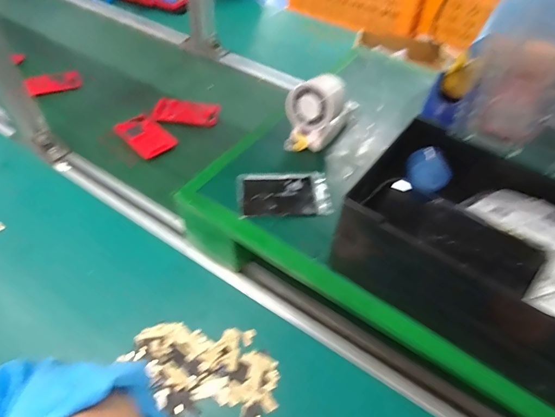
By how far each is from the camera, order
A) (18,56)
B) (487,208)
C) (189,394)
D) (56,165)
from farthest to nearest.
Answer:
(18,56) → (56,165) → (189,394) → (487,208)

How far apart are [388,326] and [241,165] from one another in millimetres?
269

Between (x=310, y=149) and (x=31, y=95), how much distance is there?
0.57 m

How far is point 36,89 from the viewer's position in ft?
2.45

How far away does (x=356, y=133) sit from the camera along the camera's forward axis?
56.4 cm

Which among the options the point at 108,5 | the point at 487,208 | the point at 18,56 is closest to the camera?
the point at 487,208

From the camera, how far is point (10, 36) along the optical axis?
852 millimetres

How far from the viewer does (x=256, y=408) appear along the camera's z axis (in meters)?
0.42

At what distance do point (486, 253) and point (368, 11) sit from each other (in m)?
1.59

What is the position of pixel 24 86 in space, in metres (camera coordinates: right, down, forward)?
(-0.488, -0.235, 0.730)

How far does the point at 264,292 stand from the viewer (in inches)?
20.96

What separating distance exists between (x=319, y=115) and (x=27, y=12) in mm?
1052

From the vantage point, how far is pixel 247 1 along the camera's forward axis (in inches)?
46.12

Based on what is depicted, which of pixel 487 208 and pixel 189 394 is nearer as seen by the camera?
pixel 487 208

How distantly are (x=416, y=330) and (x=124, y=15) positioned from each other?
1.06 m

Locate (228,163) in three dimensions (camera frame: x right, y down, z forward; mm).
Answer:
(-66, -60, 511)

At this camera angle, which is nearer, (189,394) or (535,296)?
(535,296)

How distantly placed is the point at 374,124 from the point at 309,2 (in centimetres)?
144.0

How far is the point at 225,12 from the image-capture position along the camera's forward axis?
1176 mm

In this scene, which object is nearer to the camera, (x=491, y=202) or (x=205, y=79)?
(x=491, y=202)

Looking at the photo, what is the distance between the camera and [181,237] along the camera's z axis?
557mm

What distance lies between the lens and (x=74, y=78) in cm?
81.3

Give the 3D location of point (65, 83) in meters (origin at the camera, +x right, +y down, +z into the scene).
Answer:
(-0.444, -0.261, 0.794)
